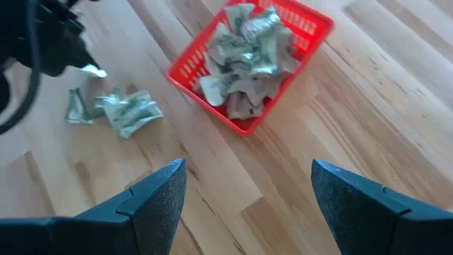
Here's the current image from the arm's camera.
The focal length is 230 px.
What is the two-direction offset between the gripper axis and the red basket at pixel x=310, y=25? right 7.7 cm, up 7.3 cm
If we only count the gripper's forward direction, how far is the red basket from the fingertips? 18.2 cm
